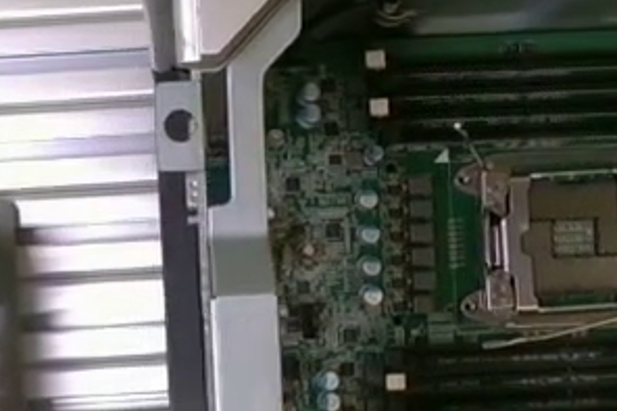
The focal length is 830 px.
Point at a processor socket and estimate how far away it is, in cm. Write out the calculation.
Position in the image: (574, 232)
Edge pixels: (568, 163), (576, 321)
Apparent size = sqrt((576 - 568)^2 + (321 - 163)^2) = 158 px
True size: about 6.9 cm
Depth = focal length * true size / apparent size = 830 * 6.9 / 158 = 36.2 cm
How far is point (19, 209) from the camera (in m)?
0.38
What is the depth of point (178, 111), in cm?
22.7
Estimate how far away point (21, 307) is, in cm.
38.1
